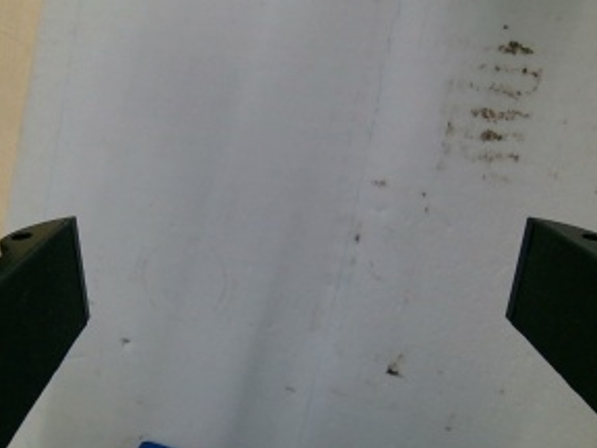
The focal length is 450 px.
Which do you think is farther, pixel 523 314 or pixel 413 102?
pixel 413 102

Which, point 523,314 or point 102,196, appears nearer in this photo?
point 523,314

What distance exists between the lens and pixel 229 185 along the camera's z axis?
251 millimetres

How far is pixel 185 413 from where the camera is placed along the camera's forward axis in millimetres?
260

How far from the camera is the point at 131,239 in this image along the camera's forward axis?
0.839 feet

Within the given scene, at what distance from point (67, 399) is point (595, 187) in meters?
0.319

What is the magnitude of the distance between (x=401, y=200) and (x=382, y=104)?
0.169 feet

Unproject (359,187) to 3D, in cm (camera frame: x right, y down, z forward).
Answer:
(3.2, -2.0, 24.7)

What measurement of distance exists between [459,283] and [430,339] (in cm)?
3.4

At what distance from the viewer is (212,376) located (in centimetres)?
25.8

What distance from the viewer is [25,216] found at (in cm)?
25.9

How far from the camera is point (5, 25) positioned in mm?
274

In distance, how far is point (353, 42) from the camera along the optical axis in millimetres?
242

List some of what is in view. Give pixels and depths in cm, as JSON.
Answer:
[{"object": "bare stained cover", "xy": [285, 183], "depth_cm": 24.9}]

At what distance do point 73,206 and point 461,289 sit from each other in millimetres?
224

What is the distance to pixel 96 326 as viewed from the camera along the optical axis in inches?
10.23

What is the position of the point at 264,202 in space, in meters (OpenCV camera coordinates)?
(-0.020, -0.012, 0.250)
